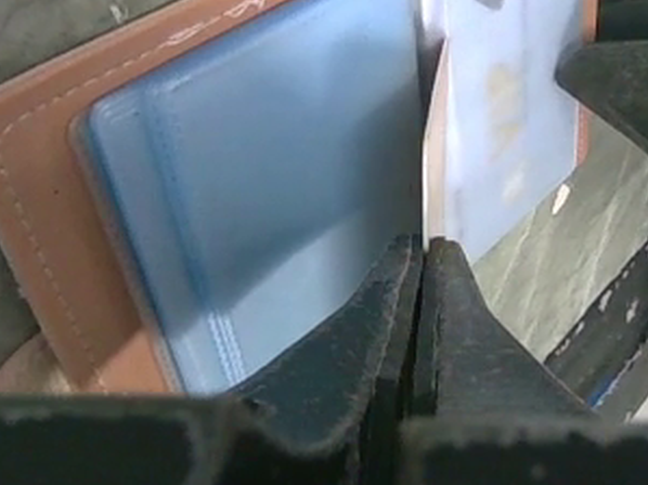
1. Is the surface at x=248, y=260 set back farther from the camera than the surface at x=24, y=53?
yes
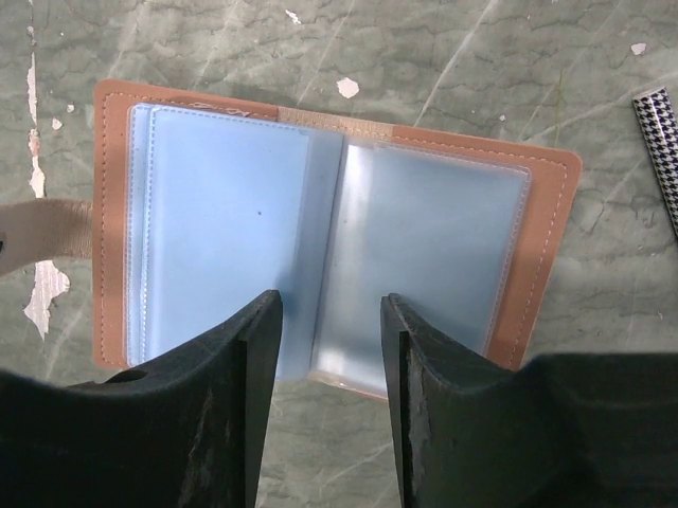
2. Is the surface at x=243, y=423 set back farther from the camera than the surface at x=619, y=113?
no
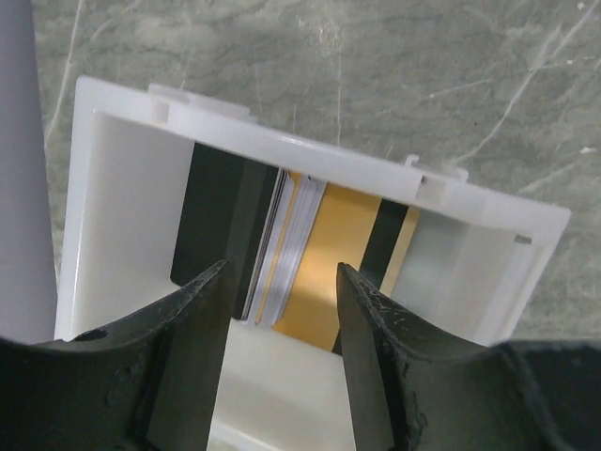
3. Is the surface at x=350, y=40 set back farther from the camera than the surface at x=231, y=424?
yes
